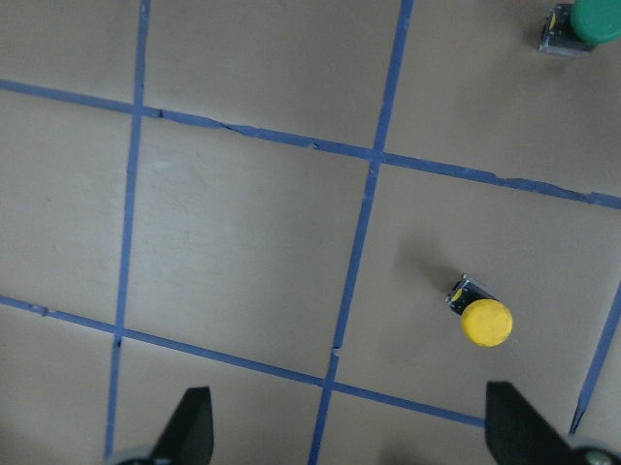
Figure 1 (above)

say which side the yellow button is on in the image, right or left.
right
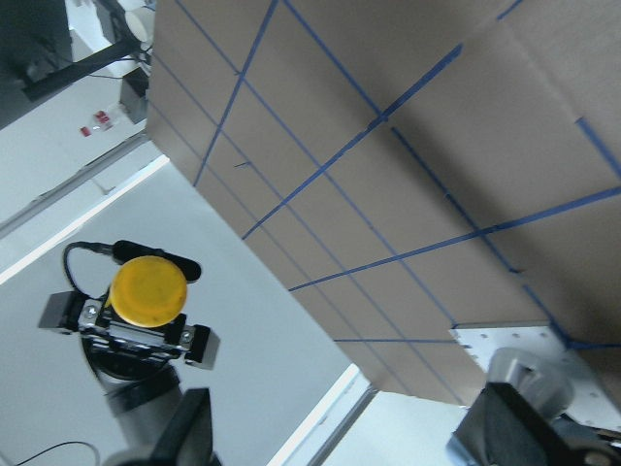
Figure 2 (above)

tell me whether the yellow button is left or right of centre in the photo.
left
